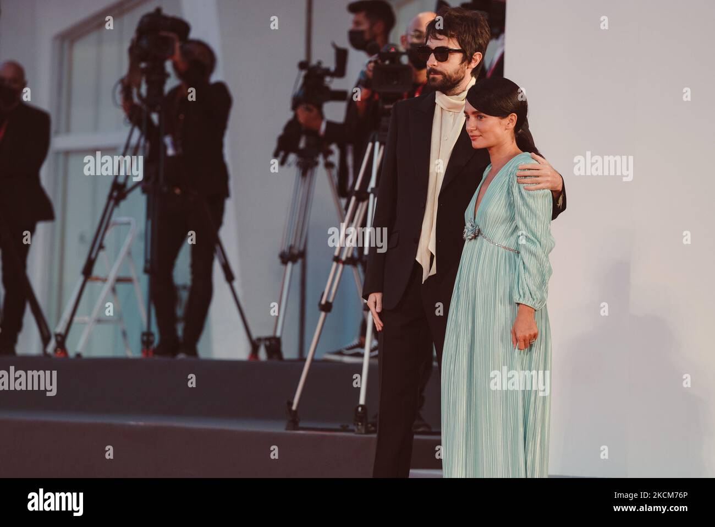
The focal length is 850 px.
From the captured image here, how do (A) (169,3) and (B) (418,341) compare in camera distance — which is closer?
(B) (418,341)

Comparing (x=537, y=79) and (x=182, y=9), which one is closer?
(x=537, y=79)

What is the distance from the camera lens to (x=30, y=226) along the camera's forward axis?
464 cm

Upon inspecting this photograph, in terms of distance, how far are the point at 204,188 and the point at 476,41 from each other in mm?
2367

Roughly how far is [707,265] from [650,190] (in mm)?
323

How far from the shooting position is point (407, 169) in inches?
99.1

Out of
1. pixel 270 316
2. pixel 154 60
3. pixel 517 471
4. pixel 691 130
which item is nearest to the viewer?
pixel 517 471

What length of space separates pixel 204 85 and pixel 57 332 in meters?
1.51

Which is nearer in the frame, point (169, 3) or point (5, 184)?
point (5, 184)

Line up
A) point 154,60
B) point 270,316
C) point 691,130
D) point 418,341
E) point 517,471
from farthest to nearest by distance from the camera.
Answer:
point 270,316 > point 154,60 > point 691,130 > point 418,341 > point 517,471

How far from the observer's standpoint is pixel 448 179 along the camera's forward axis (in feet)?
7.97

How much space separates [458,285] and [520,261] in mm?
204

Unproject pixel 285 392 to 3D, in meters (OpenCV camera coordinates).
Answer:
(-0.33, 0.59, 3.83)

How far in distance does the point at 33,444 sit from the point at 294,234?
1.62m

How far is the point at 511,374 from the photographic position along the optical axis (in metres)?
2.10

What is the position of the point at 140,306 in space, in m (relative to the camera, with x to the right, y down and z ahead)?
(-1.33, 0.26, 5.18)

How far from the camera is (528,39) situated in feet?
10.1

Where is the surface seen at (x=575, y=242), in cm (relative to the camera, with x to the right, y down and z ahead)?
(78, -7, 302)

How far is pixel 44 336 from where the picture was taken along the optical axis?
430cm

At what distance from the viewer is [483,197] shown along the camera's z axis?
2.21 metres

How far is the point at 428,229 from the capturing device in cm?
245

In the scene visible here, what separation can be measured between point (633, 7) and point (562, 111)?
44cm

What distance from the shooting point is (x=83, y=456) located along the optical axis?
3.37 meters
